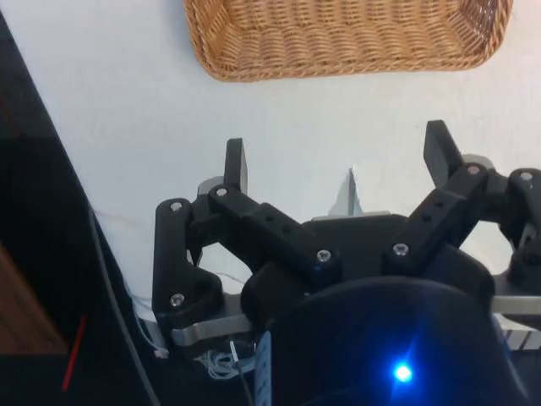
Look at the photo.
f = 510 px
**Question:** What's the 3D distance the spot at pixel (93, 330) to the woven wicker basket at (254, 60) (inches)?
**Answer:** about 32.8 inches

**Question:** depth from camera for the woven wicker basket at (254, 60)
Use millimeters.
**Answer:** about 527 millimeters

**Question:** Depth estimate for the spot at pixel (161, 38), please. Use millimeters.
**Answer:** about 564 millimeters

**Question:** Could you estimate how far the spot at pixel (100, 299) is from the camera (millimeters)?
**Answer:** about 1177 millimeters

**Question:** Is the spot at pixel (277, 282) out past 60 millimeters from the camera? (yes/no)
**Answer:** yes

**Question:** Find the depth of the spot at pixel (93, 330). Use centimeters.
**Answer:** about 114.2 centimeters

